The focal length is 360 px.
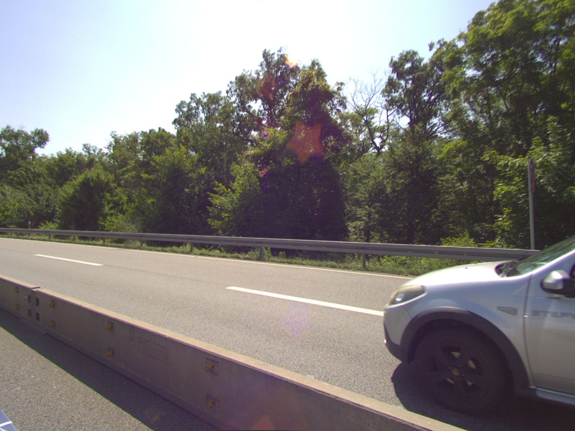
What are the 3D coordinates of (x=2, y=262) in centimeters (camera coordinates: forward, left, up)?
(1265, 1068, -169)

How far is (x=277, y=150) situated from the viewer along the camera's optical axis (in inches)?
816

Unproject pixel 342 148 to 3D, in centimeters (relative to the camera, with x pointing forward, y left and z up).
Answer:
(2121, -317, 382)

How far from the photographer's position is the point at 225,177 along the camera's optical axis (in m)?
28.8

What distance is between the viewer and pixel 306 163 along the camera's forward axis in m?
19.1

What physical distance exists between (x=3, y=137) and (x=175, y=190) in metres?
53.2

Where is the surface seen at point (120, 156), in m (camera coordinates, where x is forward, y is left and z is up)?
(46.17, 22.29, 7.59)

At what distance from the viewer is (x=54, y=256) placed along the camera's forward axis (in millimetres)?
14471

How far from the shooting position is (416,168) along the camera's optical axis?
23.5 meters

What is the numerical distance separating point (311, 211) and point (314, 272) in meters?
9.60

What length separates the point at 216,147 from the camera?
91.6 ft

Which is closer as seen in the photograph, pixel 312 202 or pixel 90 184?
pixel 312 202

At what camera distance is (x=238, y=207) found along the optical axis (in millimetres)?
17410

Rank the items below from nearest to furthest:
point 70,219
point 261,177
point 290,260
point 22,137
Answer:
1. point 290,260
2. point 261,177
3. point 70,219
4. point 22,137

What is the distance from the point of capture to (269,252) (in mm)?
12910

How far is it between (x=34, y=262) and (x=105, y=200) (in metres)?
17.7

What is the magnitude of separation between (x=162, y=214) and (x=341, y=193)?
1238 cm

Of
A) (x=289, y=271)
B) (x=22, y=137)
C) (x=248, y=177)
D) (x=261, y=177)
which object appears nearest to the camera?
(x=289, y=271)

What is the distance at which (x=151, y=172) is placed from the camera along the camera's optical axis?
2559cm

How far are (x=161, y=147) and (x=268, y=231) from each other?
44.2 ft

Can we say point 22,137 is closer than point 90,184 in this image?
No

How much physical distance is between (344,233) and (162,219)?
476 inches

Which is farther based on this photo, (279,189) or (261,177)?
(261,177)
